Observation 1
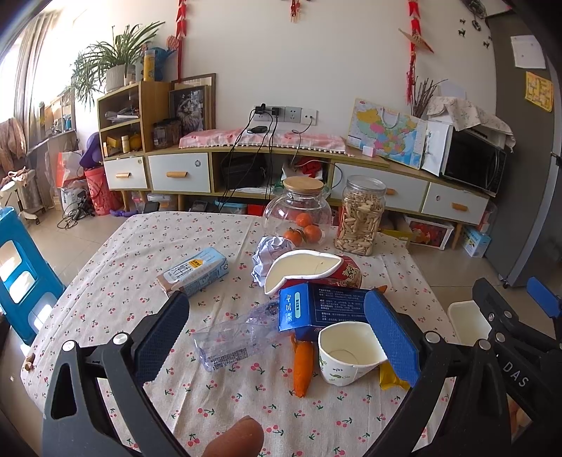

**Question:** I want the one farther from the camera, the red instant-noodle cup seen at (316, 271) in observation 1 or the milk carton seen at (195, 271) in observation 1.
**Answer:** That would be the milk carton.

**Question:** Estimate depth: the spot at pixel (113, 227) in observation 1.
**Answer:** 1.083 m from the camera.

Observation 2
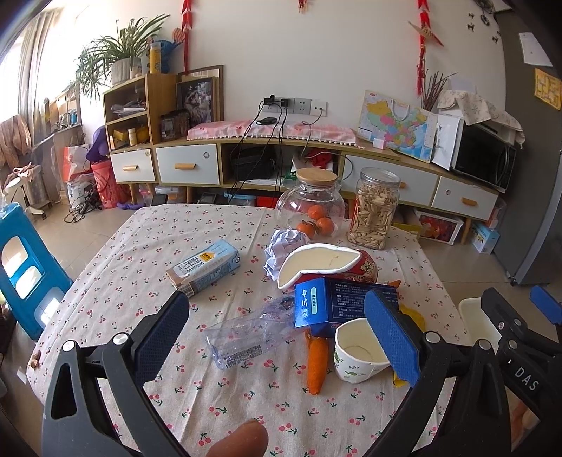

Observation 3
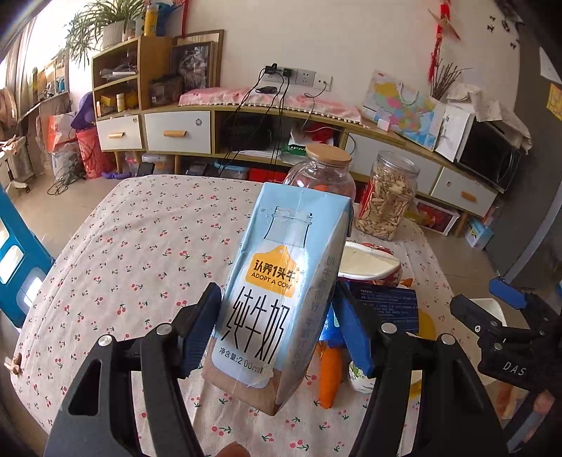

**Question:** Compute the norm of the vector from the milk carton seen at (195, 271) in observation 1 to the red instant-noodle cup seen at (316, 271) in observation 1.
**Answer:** ~0.199 m

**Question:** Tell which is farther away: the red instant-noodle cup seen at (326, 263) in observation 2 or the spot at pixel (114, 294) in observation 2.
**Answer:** The farther one is the spot at pixel (114, 294) in observation 2.

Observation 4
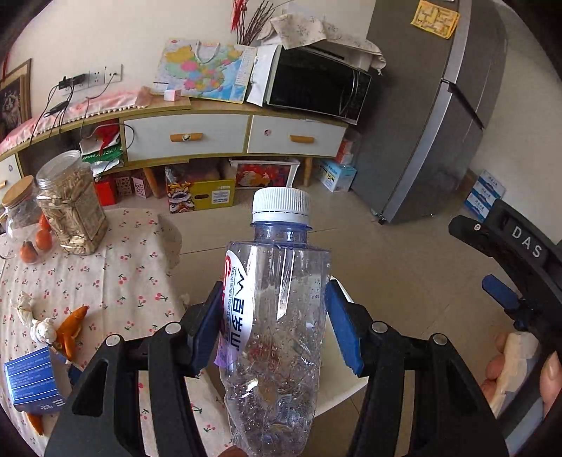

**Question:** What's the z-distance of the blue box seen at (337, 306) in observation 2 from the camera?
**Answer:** 0.213 m or so.

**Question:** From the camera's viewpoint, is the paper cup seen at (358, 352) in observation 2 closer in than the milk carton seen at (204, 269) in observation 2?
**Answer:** Yes.

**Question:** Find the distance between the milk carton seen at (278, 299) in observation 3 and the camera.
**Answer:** The depth is 0.089 m.

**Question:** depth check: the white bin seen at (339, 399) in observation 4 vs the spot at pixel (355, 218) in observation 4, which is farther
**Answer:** The spot at pixel (355, 218) in observation 4 is further away.

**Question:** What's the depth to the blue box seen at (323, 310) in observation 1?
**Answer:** About 0.222 m from the camera.

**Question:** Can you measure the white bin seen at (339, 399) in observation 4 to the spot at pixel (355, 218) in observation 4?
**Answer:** It's about 0.919 m.

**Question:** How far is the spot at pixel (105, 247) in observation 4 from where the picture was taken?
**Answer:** The spot at pixel (105, 247) in observation 4 sits about 0.270 m away.

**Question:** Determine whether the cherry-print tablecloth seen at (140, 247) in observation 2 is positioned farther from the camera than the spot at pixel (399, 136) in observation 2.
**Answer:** No.

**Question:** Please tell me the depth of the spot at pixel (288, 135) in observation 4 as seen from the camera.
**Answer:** The camera is 0.859 m from the spot at pixel (288, 135) in observation 4.

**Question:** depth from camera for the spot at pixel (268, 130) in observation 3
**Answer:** Close to 0.875 m.

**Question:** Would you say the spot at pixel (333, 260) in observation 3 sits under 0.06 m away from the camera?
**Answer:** No.

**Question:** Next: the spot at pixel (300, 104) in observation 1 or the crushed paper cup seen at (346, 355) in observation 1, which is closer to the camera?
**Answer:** The closer one is the crushed paper cup seen at (346, 355) in observation 1.

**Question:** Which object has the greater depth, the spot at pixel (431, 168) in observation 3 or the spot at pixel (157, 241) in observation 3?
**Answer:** Probably the spot at pixel (431, 168) in observation 3.

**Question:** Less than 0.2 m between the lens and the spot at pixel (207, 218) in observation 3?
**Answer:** No.

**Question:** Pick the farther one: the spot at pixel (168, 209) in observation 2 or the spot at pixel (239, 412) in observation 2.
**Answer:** The more distant is the spot at pixel (168, 209) in observation 2.

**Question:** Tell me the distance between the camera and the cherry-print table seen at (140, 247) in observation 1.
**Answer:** 0.424 m.

